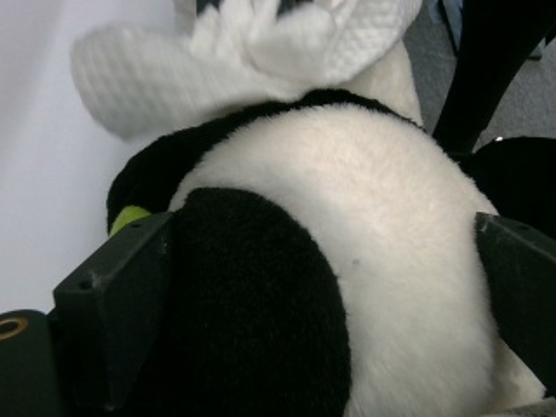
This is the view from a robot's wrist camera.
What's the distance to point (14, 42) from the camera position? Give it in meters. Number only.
0.289
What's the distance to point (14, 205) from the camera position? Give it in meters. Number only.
0.236
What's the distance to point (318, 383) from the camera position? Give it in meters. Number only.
0.075
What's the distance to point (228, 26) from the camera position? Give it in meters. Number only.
0.092
